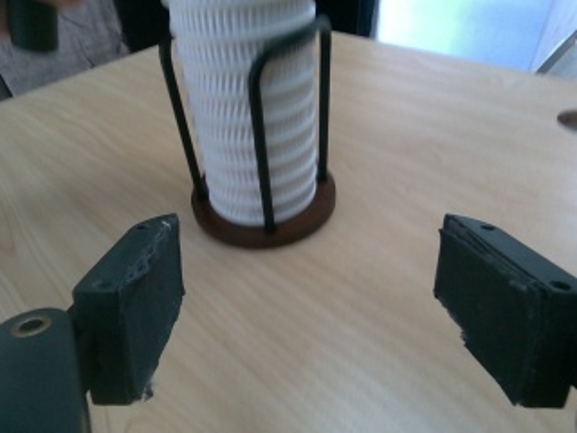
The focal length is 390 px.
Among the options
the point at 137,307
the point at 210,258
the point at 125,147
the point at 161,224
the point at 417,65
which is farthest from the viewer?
the point at 417,65

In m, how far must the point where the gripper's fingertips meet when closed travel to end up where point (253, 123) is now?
0.103

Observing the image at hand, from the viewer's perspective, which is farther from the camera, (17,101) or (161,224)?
(17,101)

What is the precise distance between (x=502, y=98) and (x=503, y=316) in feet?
1.268

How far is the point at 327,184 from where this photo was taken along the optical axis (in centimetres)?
28.6

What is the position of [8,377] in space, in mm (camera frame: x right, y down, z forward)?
(-38, 22, 51)

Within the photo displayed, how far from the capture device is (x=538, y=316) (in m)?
0.069

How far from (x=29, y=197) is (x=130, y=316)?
320 millimetres

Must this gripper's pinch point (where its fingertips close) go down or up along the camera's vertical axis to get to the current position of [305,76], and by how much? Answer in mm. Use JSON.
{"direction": "up", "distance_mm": 82}

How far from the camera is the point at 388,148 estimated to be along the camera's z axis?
1.116 feet

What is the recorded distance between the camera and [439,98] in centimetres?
40.4

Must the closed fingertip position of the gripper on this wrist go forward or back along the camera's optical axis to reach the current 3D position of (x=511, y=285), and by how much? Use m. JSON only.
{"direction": "back", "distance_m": 0.039}

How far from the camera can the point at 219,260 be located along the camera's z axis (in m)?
0.256

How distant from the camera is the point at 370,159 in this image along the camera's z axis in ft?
1.081

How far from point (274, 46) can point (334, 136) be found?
0.620 ft

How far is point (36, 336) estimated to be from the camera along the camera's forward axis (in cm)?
5.9

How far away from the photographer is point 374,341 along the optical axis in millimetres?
206

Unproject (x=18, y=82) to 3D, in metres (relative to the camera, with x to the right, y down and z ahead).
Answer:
(-0.784, -0.391, 1.104)

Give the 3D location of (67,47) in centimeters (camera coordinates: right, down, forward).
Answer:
(-67.6, -51.7, 116.9)

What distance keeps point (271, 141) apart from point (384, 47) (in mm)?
375

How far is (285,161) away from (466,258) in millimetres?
152

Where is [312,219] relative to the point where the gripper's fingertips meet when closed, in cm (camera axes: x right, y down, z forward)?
(1.1, -0.5, 14.8)

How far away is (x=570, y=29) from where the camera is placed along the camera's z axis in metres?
1.853

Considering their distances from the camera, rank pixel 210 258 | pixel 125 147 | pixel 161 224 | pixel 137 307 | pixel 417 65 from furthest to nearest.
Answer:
1. pixel 417 65
2. pixel 125 147
3. pixel 210 258
4. pixel 161 224
5. pixel 137 307

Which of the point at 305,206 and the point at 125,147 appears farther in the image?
the point at 125,147

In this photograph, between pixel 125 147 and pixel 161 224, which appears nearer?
pixel 161 224
